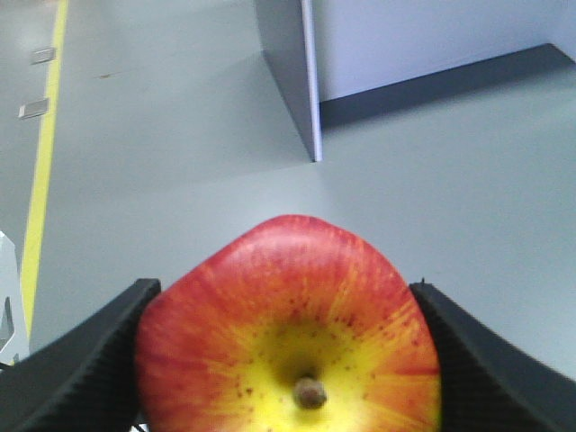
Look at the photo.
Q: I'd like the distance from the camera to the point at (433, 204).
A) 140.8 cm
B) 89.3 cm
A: A) 140.8 cm
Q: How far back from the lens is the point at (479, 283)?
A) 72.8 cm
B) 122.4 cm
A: B) 122.4 cm
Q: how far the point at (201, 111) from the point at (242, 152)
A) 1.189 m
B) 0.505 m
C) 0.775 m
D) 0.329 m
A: D) 0.329 m
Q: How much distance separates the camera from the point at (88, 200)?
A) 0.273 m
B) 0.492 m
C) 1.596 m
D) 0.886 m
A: C) 1.596 m
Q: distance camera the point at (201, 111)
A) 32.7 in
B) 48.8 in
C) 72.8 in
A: C) 72.8 in
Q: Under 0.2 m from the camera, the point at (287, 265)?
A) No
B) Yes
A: B) Yes
